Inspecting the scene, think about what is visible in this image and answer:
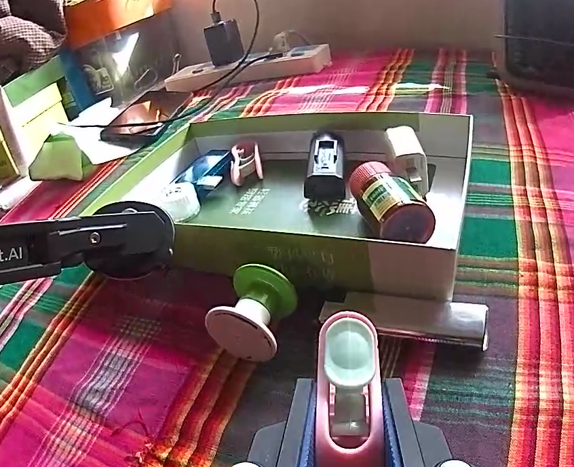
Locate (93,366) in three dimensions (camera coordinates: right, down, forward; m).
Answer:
(-0.109, 0.069, 0.205)

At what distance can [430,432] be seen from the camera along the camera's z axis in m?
0.086

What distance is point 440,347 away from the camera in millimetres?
167

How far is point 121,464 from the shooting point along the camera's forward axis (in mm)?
154

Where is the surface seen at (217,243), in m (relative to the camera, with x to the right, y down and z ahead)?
(-0.037, 0.005, 0.218)

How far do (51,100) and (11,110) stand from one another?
13.5 centimetres

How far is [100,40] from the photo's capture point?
646 millimetres

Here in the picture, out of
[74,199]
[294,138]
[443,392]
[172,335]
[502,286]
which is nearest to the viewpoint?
[443,392]

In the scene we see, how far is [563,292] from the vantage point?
0.557 feet

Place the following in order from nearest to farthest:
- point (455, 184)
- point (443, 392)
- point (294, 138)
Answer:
point (443, 392) < point (455, 184) < point (294, 138)

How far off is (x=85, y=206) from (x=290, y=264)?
0.878 ft

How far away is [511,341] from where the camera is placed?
158mm

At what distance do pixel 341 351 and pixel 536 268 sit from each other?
0.135 meters

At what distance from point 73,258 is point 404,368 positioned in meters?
0.142

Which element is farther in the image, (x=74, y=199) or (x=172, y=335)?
(x=74, y=199)

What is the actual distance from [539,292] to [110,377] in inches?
8.75

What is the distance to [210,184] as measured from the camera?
306 millimetres

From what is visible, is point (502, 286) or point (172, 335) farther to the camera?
point (172, 335)

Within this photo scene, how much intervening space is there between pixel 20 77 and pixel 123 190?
47.5 centimetres

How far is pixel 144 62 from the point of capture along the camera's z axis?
2.405ft

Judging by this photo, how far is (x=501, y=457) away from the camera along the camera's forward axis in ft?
0.392

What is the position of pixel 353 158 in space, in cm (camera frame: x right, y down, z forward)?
(4.9, -5.7, 30.9)

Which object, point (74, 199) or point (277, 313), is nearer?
point (277, 313)
